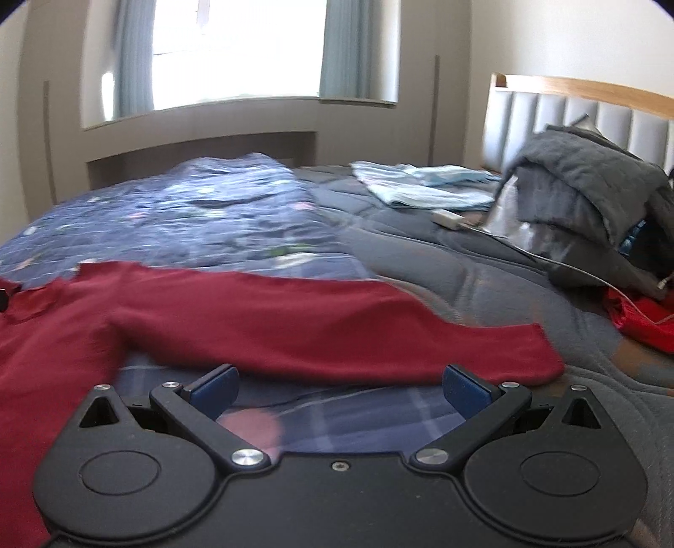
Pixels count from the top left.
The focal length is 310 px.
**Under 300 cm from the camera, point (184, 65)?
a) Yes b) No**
a

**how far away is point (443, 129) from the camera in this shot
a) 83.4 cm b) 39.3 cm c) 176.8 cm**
c

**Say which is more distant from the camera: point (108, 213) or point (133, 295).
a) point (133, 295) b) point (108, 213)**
b

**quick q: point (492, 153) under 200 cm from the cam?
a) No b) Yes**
b

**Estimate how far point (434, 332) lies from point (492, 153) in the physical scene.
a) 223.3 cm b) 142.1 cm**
b

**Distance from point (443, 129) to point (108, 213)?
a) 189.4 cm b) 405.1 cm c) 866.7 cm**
a

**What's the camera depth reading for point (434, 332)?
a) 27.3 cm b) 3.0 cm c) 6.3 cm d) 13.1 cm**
a

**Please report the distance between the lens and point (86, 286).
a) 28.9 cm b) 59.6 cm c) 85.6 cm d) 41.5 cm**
a

